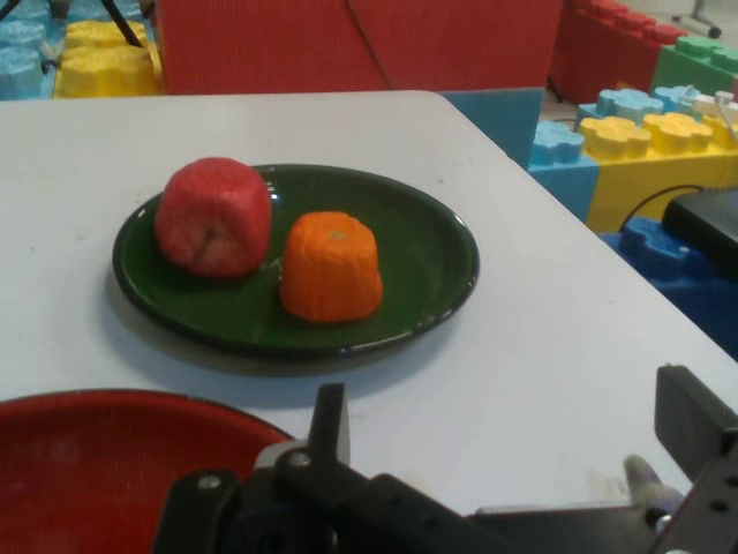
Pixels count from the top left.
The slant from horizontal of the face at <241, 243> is 89 degrees.
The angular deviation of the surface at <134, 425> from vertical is 36 degrees.
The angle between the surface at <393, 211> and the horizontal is 45 degrees.
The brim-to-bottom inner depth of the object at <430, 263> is 30 mm.
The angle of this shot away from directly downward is 57 degrees.
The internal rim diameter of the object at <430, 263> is 209 mm.
